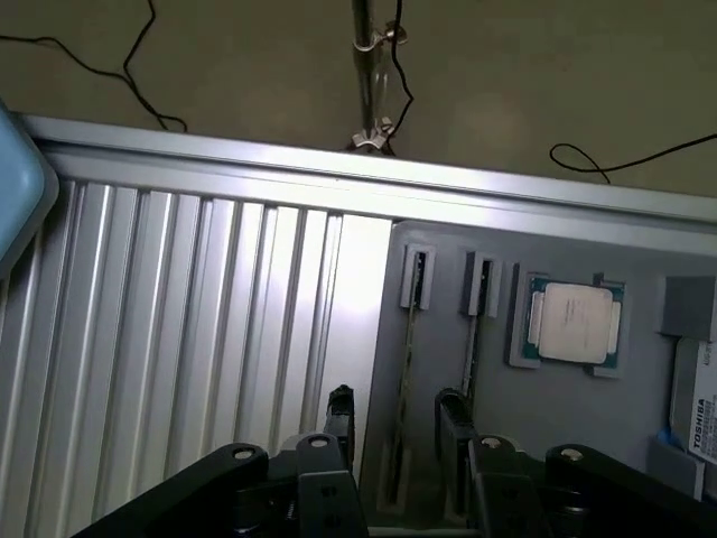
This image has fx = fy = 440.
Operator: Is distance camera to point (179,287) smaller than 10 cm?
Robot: no
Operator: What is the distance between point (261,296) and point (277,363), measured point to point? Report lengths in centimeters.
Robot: 4.1 cm
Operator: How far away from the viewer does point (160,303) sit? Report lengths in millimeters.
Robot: 268 mm
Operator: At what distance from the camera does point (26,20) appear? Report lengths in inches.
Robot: 45.3 in
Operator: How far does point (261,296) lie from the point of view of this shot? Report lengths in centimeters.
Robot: 26.7 cm
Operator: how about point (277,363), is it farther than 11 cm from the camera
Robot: yes
